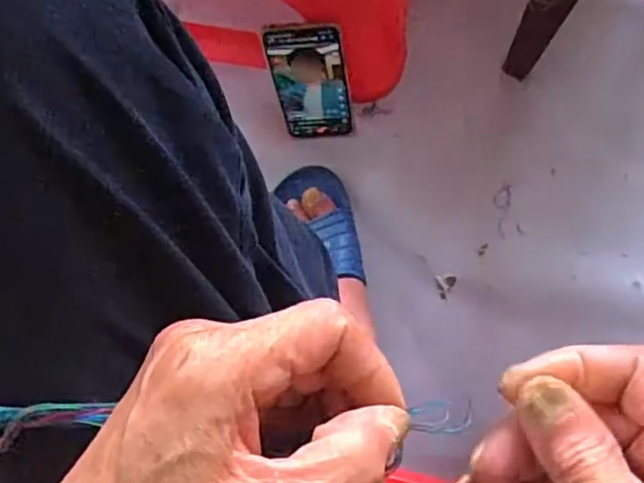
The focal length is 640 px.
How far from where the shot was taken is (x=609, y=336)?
0.66 m

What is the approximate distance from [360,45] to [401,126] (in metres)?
0.10

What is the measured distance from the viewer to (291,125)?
0.71 m

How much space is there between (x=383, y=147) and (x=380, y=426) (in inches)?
20.91

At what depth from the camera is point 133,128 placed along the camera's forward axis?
0.23 metres

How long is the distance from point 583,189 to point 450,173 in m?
0.14

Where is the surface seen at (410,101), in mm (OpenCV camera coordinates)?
(98, -155, 715)

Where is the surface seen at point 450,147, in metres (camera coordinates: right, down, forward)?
(0.142, -0.103, 0.708)

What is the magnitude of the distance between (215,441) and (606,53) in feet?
2.10

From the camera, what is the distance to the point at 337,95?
0.67 m

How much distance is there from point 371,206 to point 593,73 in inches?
10.75

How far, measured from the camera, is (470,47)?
2.286ft

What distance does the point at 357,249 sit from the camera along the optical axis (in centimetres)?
68.5

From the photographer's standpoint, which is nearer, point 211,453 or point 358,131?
point 211,453

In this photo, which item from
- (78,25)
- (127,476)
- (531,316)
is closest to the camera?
(127,476)

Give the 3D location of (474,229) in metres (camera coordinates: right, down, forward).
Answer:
(0.166, -0.013, 0.702)

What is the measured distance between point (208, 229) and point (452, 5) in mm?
528

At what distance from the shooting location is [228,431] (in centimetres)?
19.4

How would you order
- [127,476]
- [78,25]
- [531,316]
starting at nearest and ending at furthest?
1. [127,476]
2. [78,25]
3. [531,316]

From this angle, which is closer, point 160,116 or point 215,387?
point 215,387

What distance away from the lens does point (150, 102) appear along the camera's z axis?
241mm

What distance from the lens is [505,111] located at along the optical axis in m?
0.70
